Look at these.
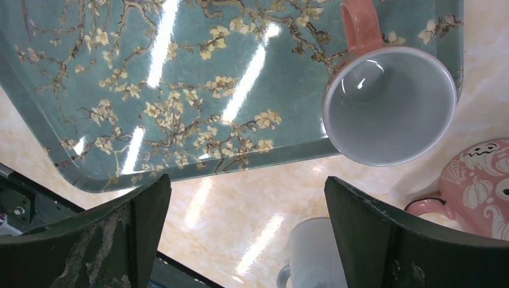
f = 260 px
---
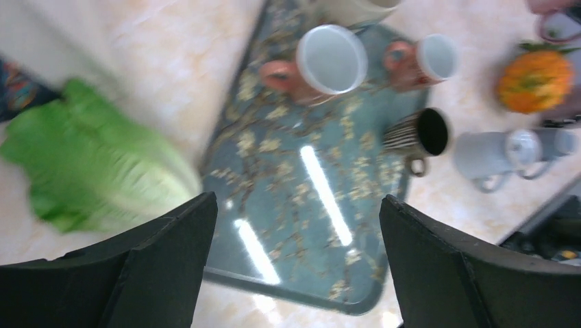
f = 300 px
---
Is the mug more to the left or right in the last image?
right
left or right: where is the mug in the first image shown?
right
